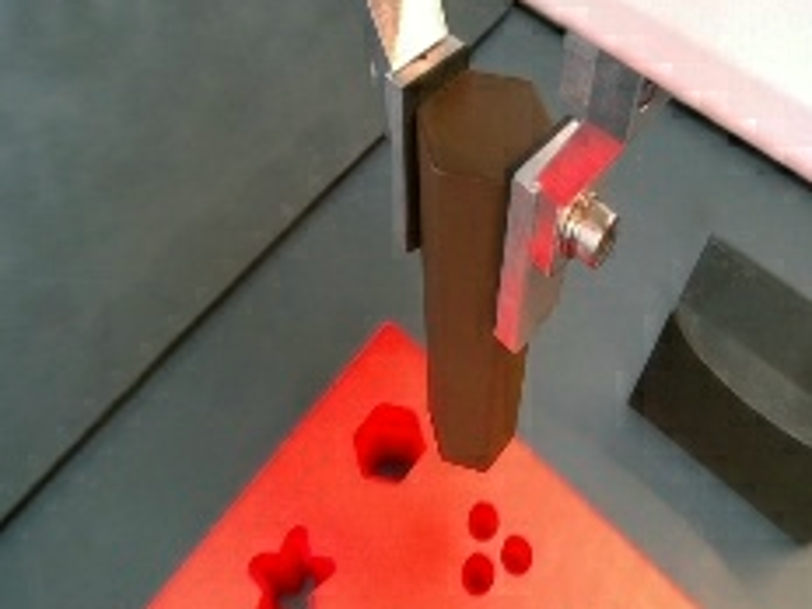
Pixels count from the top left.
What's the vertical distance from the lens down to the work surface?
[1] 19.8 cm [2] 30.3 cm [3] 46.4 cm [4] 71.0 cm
2
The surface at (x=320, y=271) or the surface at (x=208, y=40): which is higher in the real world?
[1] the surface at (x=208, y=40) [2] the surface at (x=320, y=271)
1
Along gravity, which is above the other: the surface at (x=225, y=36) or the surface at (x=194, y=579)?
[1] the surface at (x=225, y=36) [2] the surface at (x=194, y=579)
1
